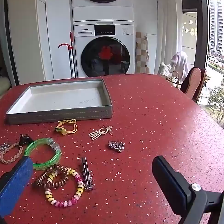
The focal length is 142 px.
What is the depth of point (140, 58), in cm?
136.4
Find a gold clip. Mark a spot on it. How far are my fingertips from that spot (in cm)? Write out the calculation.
Where the fingertips would meet: pixel (92, 156), depth ≈ 12.9 cm
Gold clip: pixel (100, 132), depth ≈ 31.0 cm
Forward = object depth - fingertip depth = 31.0 - 12.9 = 18.1 cm
Right of the fingertips ≈ 1.8 cm
Down from the fingertips ≈ -0.3 cm
Distance = sqrt(forward^2 + right^2 + down^2) = sqrt(18.1^2 + 1.8^2 + (-0.3)^2) = 18.2 cm
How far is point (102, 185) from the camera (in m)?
0.20
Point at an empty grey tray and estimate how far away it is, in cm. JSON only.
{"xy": [59, 116], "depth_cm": 34.7}
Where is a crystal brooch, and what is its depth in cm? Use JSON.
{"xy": [117, 145], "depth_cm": 27.1}
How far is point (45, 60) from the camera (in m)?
1.14
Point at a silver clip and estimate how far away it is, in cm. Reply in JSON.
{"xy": [87, 175], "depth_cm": 21.5}
